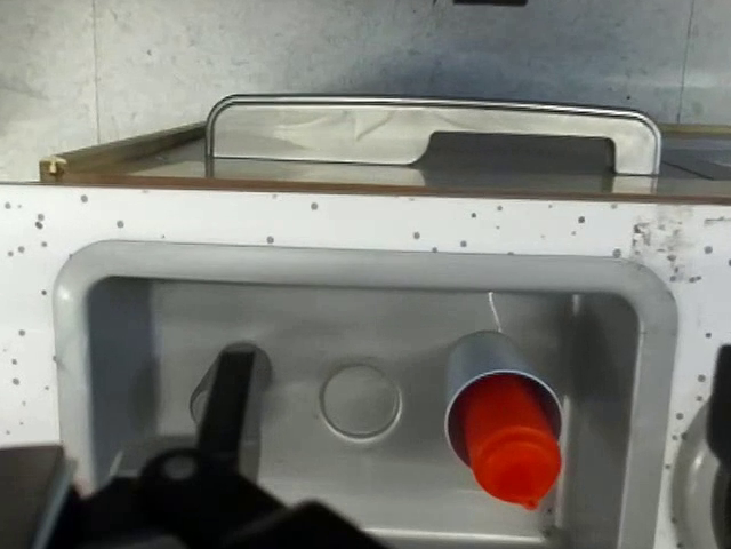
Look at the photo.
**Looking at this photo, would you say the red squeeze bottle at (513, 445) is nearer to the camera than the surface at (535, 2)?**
Yes

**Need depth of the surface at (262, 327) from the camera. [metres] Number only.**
0.420

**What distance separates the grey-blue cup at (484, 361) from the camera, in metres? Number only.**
0.370

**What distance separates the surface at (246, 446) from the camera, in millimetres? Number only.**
127

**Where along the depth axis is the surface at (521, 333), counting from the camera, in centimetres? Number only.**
41.2

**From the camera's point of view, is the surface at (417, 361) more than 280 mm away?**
Yes

